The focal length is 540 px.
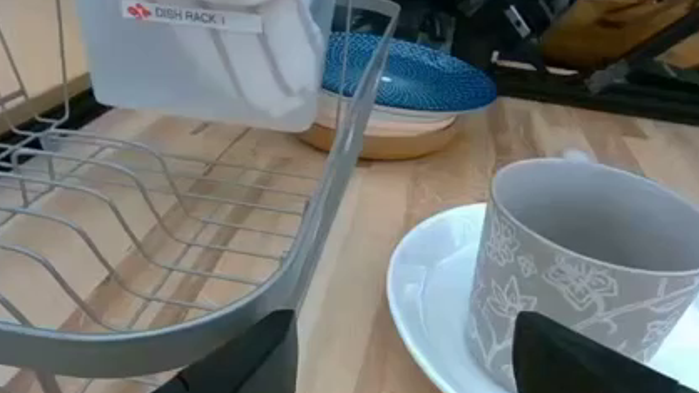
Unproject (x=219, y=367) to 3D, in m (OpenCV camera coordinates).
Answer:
(-0.019, 0.025, 0.077)

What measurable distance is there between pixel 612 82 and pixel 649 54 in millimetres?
66

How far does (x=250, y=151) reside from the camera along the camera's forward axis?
48.5cm

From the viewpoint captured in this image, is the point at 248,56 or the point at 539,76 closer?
the point at 248,56

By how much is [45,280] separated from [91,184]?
0.12 metres

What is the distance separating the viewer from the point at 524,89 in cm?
70.0

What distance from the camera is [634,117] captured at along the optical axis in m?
0.66

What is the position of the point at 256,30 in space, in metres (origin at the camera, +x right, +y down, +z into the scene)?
(-0.067, -0.118, 0.397)

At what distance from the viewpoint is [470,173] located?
489mm

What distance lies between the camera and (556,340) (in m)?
0.09

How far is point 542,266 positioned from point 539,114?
457 millimetres

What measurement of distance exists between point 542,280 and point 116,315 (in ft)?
0.74

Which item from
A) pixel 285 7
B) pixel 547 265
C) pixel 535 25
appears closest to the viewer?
pixel 547 265

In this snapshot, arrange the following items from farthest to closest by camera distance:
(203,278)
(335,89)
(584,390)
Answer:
(335,89) → (203,278) → (584,390)

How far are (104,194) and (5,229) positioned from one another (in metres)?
0.07

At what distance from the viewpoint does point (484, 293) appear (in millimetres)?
262

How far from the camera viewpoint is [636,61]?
747mm

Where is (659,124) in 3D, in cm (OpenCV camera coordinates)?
(36.7, -8.4, 65.2)

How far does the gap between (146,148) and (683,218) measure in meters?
0.40

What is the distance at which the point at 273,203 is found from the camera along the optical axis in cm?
41.2

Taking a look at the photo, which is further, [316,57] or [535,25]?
[535,25]

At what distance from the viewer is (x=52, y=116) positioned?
520 mm

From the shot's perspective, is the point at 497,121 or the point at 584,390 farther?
the point at 497,121
